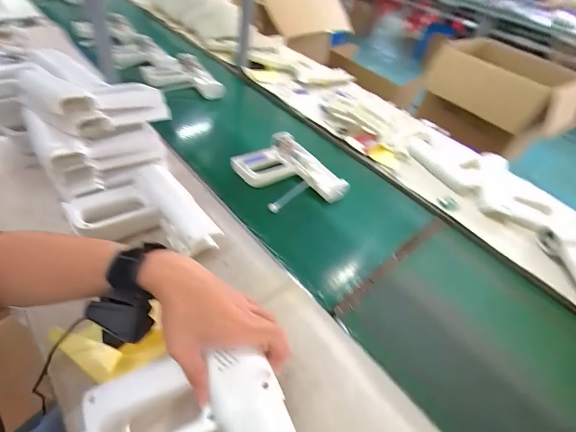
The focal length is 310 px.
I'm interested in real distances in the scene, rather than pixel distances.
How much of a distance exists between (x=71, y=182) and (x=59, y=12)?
1.132 meters

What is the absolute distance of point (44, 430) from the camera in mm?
480

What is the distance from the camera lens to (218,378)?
0.309 m

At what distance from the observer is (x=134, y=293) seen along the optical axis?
305mm

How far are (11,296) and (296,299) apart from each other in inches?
14.02

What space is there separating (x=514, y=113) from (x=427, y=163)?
723 millimetres

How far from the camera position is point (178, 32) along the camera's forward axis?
4.179ft

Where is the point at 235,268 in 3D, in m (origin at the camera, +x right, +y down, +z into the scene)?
(-0.090, 0.088, 0.526)

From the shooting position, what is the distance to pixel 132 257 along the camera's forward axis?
309mm

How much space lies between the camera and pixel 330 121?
0.963 metres

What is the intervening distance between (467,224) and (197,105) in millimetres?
830

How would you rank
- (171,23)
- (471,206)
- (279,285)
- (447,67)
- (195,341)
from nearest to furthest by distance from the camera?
(195,341), (279,285), (471,206), (447,67), (171,23)

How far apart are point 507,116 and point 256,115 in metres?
1.019

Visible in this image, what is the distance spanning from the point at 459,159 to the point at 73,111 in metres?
0.918

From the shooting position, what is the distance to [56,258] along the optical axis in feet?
1.119

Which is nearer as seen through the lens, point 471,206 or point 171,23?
point 471,206

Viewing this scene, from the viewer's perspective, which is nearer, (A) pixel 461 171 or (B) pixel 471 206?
(B) pixel 471 206

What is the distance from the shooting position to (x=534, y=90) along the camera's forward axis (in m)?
1.158

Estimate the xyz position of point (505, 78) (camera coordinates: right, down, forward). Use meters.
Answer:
(0.809, -0.513, 1.152)

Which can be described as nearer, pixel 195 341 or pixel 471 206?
pixel 195 341

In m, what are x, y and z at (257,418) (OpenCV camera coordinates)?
(-0.028, 0.189, 0.289)

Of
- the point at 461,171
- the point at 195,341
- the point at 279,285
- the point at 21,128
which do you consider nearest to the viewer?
the point at 195,341

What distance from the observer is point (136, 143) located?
566 mm
